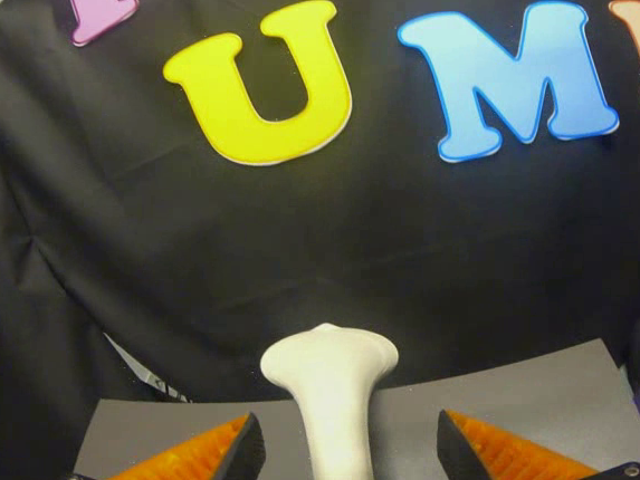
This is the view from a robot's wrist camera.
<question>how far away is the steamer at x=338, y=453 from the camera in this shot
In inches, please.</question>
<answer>7.7 in</answer>
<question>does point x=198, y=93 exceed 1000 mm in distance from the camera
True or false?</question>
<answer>false</answer>
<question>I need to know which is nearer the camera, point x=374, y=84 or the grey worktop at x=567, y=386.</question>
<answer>the grey worktop at x=567, y=386</answer>
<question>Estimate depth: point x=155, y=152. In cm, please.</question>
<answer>63.1 cm</answer>
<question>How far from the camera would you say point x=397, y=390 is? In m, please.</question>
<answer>0.266 m</answer>
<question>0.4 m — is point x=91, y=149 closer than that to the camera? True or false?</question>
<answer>false</answer>
